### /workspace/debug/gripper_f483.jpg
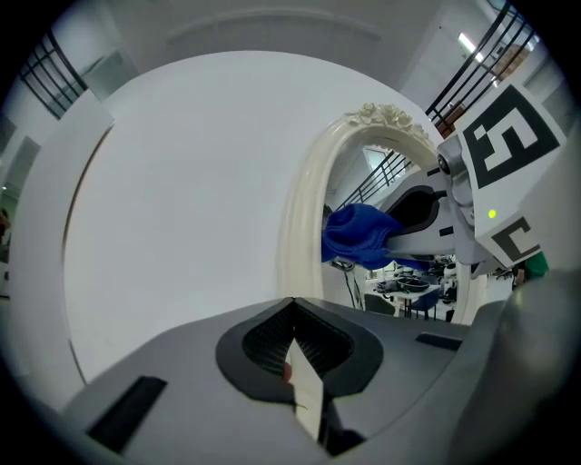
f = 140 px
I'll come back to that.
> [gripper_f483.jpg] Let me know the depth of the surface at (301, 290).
14 centimeters
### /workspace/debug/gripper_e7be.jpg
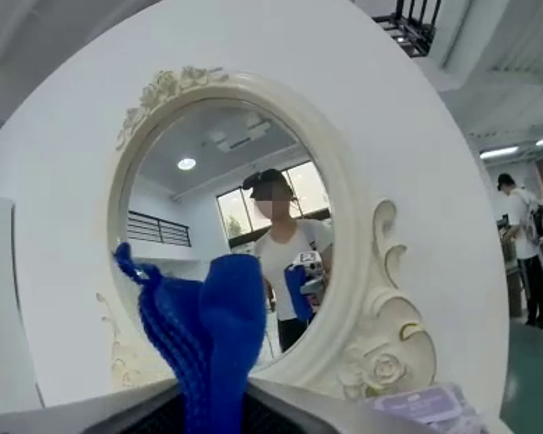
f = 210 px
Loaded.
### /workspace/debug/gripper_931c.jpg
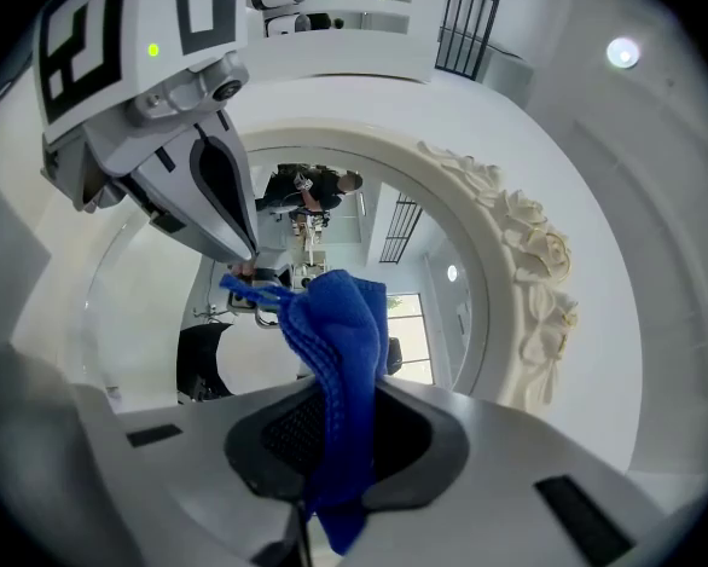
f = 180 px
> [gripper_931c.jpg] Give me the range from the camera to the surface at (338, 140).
22 centimeters
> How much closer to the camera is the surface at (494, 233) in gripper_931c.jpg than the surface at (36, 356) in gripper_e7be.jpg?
28 centimeters
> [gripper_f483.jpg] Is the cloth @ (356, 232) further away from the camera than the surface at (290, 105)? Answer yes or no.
No
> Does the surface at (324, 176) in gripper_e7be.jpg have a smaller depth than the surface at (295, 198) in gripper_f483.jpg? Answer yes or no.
No
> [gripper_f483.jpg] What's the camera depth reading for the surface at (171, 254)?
14 centimeters
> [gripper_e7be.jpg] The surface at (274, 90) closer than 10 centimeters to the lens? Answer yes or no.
No
